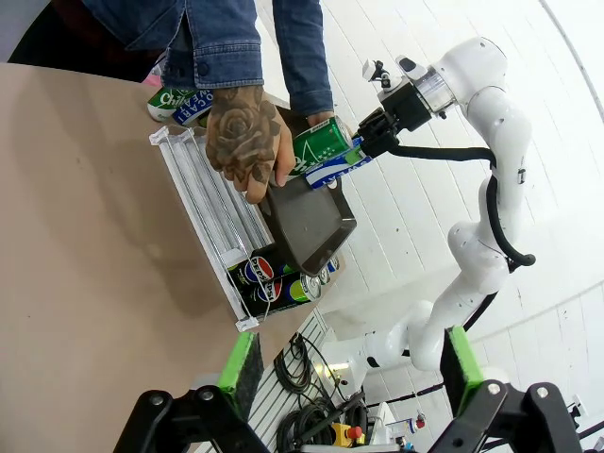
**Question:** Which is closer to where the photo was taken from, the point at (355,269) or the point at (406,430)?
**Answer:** point at (406,430)

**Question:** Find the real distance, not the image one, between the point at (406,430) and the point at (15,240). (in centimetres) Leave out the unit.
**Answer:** 127.2

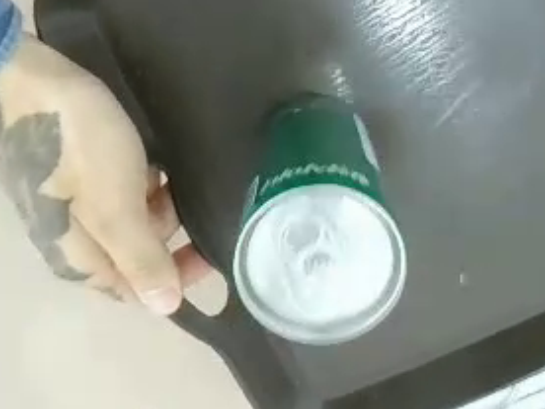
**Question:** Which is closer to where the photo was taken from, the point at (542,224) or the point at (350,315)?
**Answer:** point at (350,315)

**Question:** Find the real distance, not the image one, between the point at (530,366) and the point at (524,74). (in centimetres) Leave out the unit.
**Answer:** 14.9

